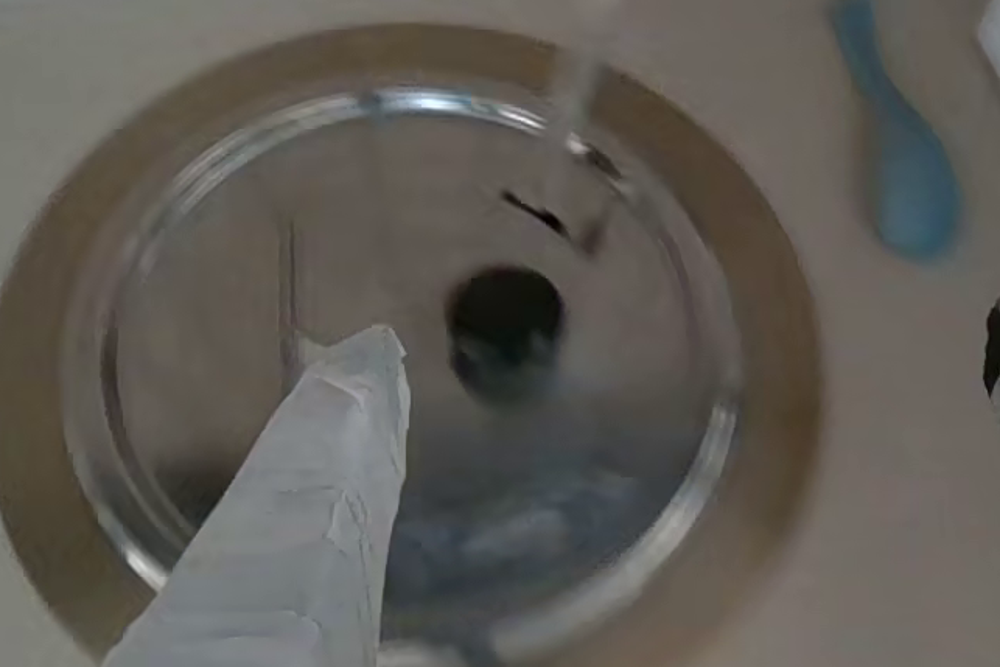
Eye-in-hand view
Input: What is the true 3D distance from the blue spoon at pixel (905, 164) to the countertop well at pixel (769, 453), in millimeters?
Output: 148 mm.
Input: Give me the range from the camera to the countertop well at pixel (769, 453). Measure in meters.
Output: 0.389 m.
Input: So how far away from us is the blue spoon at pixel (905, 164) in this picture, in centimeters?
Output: 43.7 cm.
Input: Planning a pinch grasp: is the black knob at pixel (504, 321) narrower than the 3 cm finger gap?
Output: No.
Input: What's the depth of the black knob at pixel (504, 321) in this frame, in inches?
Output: 15.0 in.
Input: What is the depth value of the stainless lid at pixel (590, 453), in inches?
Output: 15.1 in.
